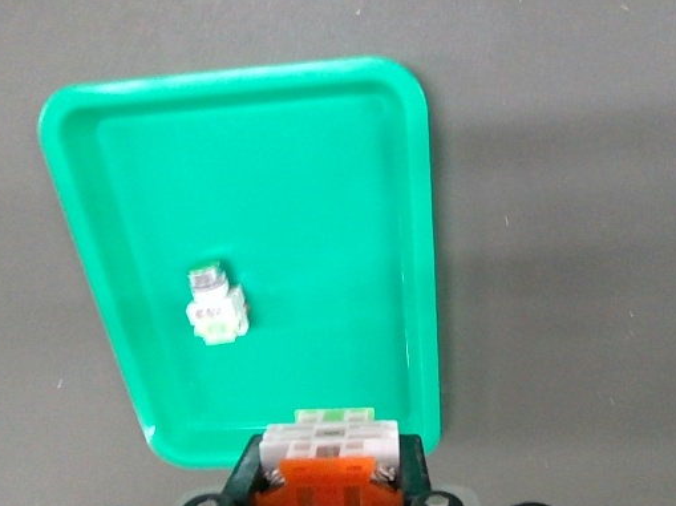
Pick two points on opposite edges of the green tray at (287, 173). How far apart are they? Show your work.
True span ≈ 26.4 cm
Edges: (90, 279), (434, 250)
Apparent span = sqrt((434 - 90)^2 + (279 - 250)^2) = 345 px
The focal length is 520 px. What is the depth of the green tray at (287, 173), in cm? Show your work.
Depth = focal length * true span / apparent span = 520 * 26.4 / 345 = 39.8 cm
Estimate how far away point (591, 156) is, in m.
0.360
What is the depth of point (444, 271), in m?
0.406
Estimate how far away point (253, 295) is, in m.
0.425
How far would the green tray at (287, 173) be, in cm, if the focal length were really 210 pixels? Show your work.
Depth = focal length * true span / apparent span = 210 * 26.4 / 345 = 16.1 cm
